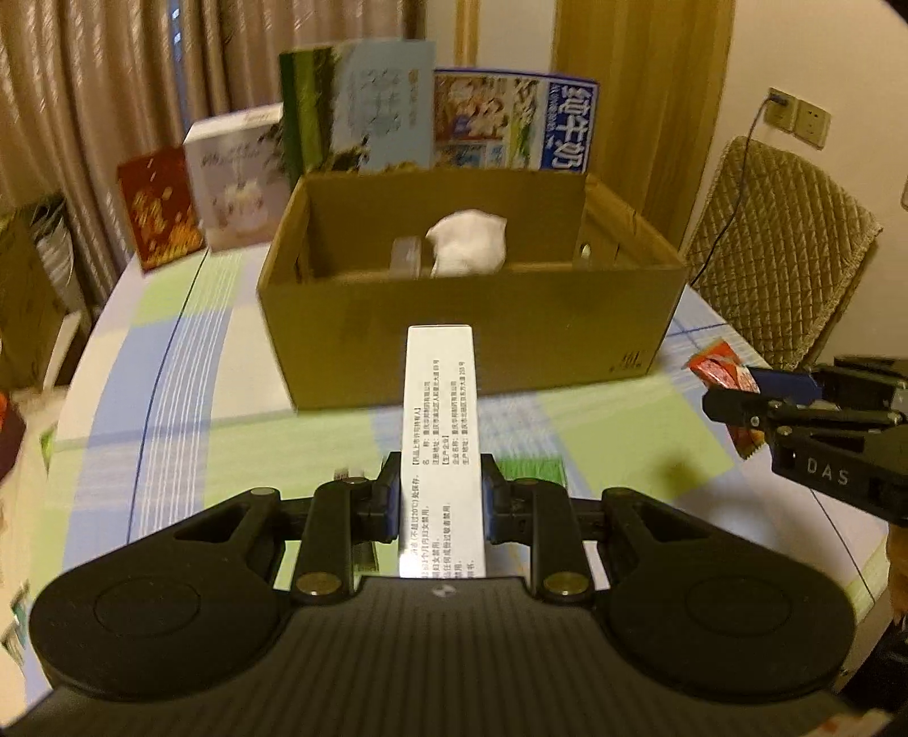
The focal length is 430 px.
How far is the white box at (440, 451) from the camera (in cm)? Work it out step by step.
Actual span ≈ 2.6 cm
Endpoints: (401, 452), (479, 451)
Apparent span = √((479 − 401)² + (452 − 451)²) = 78 px
Depth = focal length × actual span / apparent span = 430 × 2.6 / 78 = 14.3 cm
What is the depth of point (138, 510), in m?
0.27
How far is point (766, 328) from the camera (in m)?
0.73
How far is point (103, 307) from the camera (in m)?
1.29
